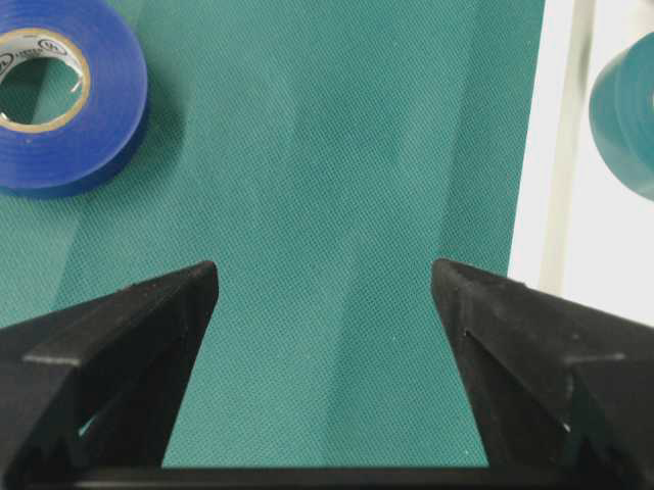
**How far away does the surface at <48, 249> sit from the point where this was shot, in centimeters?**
24.1 cm

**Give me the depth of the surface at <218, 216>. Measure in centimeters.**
25.1 cm

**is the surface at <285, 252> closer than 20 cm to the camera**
No

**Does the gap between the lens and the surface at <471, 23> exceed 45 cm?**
No

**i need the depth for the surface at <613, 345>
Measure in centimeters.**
9.2 cm

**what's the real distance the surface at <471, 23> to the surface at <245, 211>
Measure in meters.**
0.124 m

